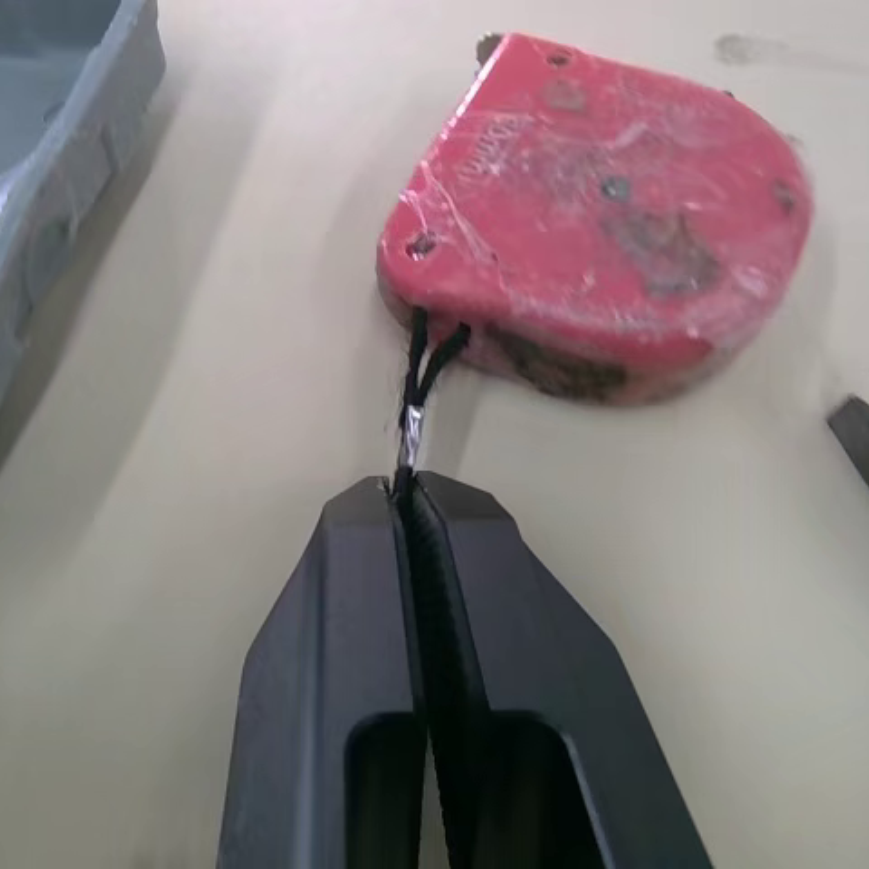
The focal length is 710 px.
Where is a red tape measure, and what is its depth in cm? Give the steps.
Position in the image: (598, 207)
Endpoints: (432, 143), (773, 309)
Span in pixels = √((773 - 432)² + (309 - 143)²) = 379 px
True span ≈ 5.8 cm
Distance from the camera = focal length · true span / span in pixels = 710 · 5.8 / 379 = 10.9 cm
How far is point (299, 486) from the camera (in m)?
0.10
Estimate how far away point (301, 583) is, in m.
0.07
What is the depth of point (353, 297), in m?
0.12
